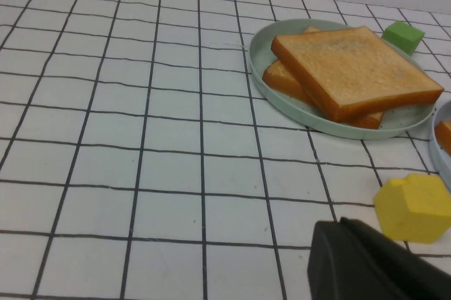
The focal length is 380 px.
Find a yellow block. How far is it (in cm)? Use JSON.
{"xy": [416, 208], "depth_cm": 24.1}
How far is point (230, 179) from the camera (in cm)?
28.0
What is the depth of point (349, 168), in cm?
30.5
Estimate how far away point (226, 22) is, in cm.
44.0
